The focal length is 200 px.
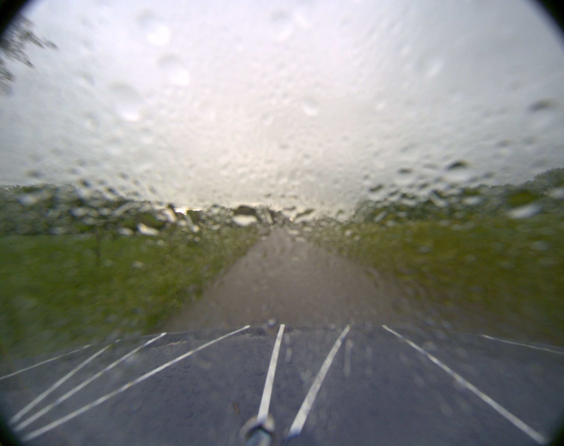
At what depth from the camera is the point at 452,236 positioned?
599 centimetres

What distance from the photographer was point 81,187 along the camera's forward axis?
5695cm

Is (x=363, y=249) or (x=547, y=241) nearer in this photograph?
(x=547, y=241)

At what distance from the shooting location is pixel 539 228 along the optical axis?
458 centimetres

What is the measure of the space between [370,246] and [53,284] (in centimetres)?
985

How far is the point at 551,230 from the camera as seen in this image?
3.96 m

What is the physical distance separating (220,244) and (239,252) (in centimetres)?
152

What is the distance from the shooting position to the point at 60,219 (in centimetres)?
4229

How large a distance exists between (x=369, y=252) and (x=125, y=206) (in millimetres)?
54828

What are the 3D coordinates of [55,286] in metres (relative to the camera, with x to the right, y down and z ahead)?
(-4.56, 1.23, 3.97)

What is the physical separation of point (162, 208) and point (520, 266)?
8125 cm

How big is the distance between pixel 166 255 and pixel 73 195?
5895cm

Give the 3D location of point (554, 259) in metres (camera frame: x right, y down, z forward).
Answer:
(5.14, 0.64, 3.74)

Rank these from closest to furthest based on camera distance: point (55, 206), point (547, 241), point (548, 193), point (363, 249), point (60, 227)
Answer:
point (547, 241) < point (363, 249) < point (60, 227) < point (55, 206) < point (548, 193)

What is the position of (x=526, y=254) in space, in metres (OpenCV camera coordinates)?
(4.36, 0.52, 3.55)

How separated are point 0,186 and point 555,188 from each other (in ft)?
560

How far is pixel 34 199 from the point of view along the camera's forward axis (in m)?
45.2

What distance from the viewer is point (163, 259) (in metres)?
7.00

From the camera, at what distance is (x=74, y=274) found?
4.35 meters

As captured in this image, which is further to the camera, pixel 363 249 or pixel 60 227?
pixel 60 227

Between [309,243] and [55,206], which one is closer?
[309,243]

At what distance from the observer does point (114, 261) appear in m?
6.59

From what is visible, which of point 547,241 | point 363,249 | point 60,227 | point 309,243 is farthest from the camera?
point 60,227
